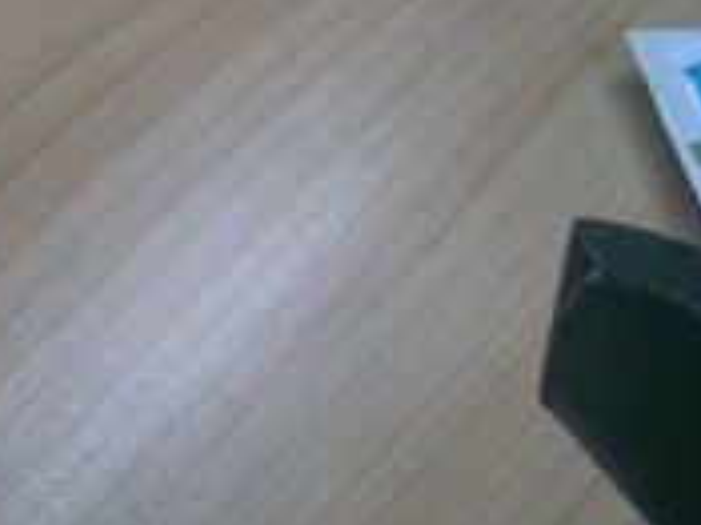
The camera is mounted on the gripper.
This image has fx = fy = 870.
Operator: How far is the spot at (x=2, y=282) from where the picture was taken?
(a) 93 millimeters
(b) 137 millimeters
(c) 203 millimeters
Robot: (b) 137 millimeters
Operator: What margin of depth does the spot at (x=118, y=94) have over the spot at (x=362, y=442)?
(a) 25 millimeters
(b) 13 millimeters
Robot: (a) 25 millimeters
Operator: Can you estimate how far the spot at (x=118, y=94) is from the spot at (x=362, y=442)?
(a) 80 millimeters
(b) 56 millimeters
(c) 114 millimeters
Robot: (a) 80 millimeters
